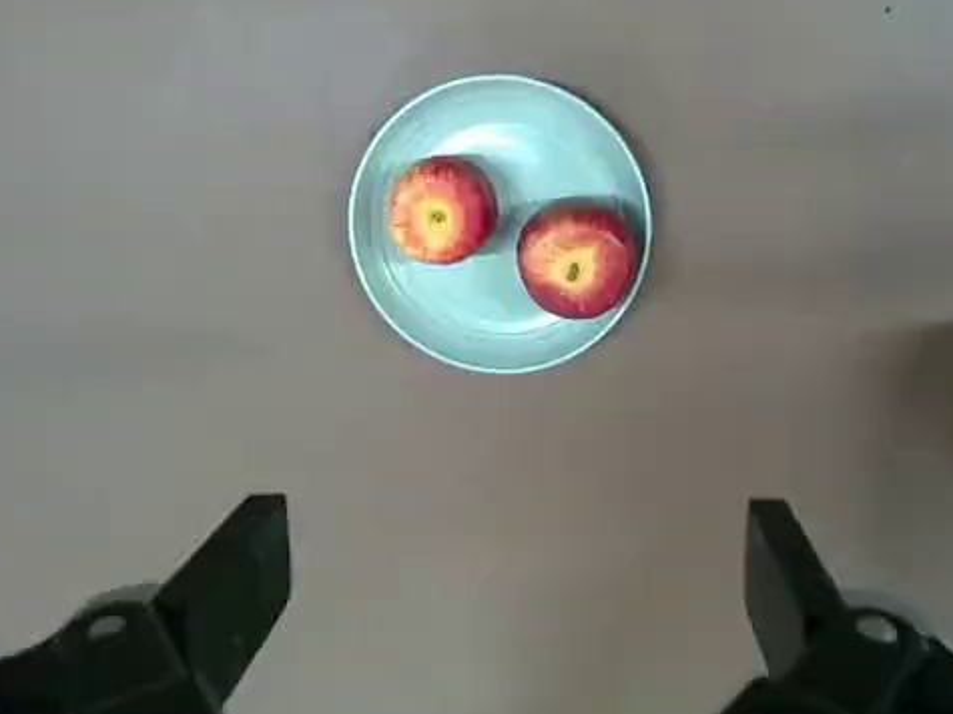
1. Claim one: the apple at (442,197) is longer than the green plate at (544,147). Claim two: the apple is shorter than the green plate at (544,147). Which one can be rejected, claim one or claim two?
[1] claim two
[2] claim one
[2] claim one
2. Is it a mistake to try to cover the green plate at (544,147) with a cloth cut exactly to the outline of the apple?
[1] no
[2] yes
[2] yes
